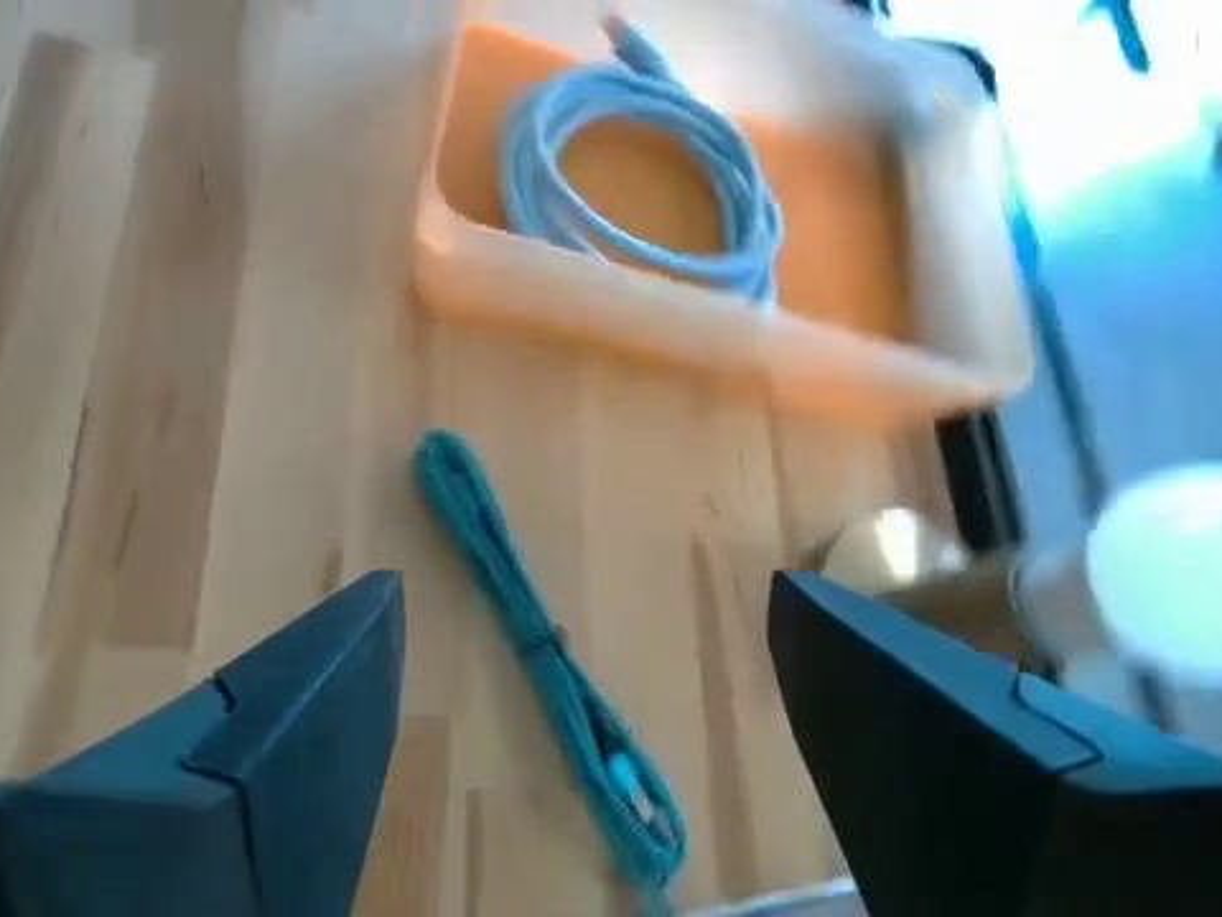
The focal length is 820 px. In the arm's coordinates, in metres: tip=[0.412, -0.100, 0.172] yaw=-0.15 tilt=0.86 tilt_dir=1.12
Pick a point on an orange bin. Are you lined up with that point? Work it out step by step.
Orange bin: pixel (889, 306)
Where the gripper would land, going straight down: (374, 750)
Gap right in the image ≈ 0.242 m
Gap up in the image ≈ 0.223 m
Image right, in the arm's axes = (cos(yaw), sin(yaw)) = (cos(-0.15), sin(-0.15)) = (0.989, -0.149)
Image up, in the arm's axes = (-sin(yaw), cos(yaw)) = (0.149, 0.989)
Move = gap right × image right + gap up × image up = 0.242 × (0.989, -0.149) + 0.223 × (0.149, 0.989) = (0.273, 0.184) m
Target = tip + move = (0.412, -0.100) + (0.273, 0.184) = (0.685, 0.084) m
Length of the move = √(0.273² + 0.184²) = 0.329 m
Lined up (within 0.02 m)? 0.329 ≥ 0.02, so no
